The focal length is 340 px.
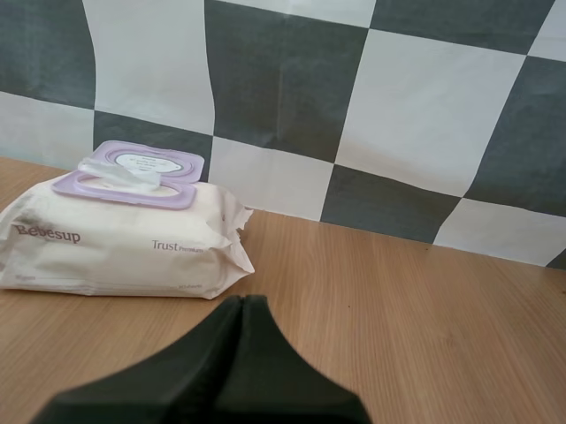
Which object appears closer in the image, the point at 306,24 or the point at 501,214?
the point at 306,24

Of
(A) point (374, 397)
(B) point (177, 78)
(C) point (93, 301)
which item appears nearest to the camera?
(A) point (374, 397)

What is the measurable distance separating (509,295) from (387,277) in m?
0.149

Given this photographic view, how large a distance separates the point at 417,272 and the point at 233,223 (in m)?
0.232

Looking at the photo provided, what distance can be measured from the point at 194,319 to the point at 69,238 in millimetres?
115

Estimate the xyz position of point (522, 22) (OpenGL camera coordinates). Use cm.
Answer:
(22.2, 18.1, -31.8)

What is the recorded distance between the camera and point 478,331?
33.4cm

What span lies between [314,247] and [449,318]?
0.161 meters

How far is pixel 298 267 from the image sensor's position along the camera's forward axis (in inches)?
14.62

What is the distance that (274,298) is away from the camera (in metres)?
0.324

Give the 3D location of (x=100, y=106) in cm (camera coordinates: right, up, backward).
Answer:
(-23.4, 13.9, -43.1)

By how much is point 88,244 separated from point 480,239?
45.5 centimetres

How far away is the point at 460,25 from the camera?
32.0 centimetres

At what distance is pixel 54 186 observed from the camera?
0.265 m

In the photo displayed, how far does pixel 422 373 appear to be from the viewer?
0.281 metres

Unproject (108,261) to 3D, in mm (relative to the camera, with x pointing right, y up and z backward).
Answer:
(-141, -37, -271)

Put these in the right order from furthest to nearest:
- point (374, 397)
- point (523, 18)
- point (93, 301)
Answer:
point (523, 18)
point (93, 301)
point (374, 397)

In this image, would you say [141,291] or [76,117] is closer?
[141,291]

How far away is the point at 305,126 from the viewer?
39.8 centimetres

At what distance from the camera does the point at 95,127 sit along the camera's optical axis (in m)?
0.443

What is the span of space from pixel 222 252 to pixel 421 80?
26.4 centimetres

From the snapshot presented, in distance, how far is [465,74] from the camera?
13.52 inches

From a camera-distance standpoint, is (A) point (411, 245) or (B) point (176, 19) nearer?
(B) point (176, 19)
